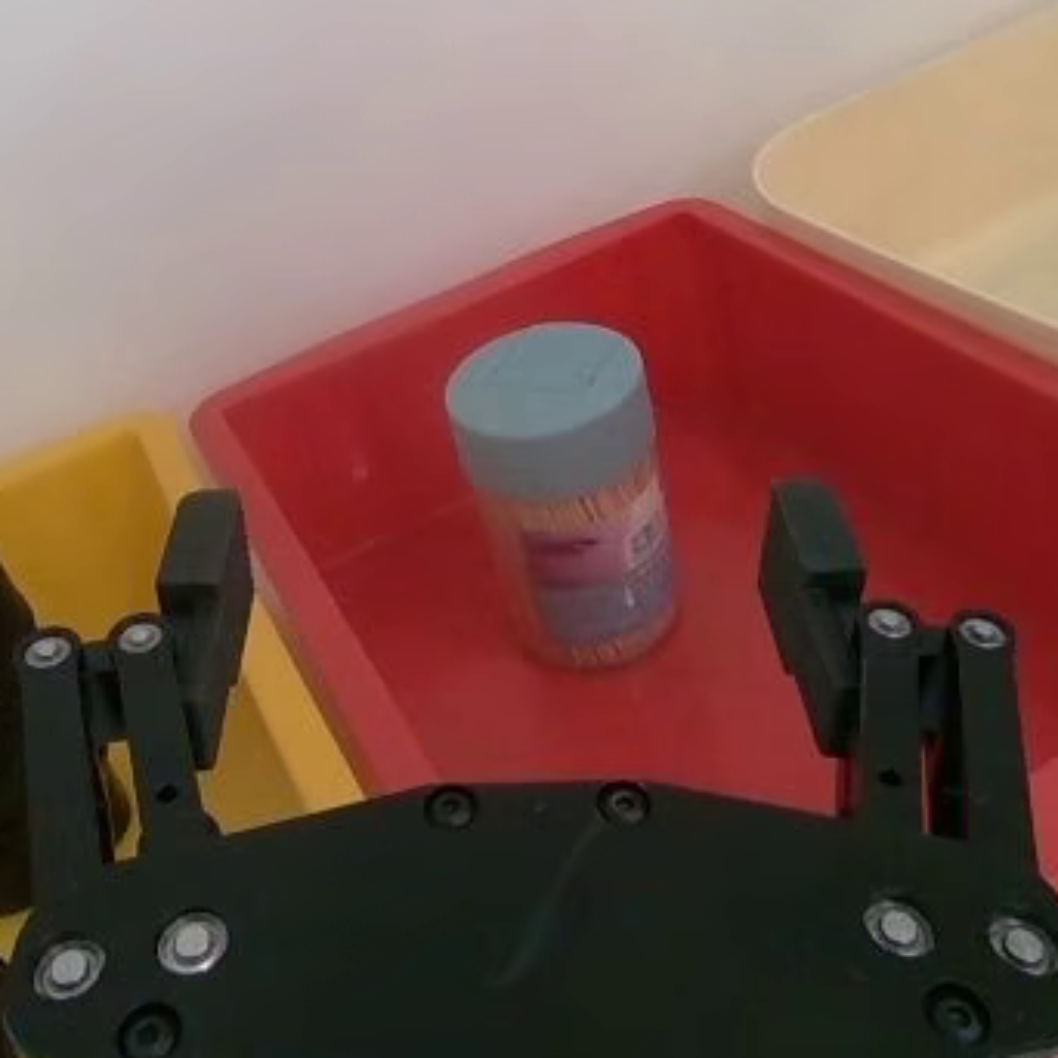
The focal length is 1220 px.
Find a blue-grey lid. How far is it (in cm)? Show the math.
Location: (546, 403)
Opposite edges: (451, 431), (646, 392)
Span in pixels = sqrt((646 - 451)^2 + (431 - 392)^2) = 199 px
Real span ≈ 4.8 cm
Depth = focal length * real span / span in pixels = 1220 * 4.8 / 199 = 29.4 cm
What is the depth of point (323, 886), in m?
0.108
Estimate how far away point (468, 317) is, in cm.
37.5
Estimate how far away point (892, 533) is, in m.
0.345
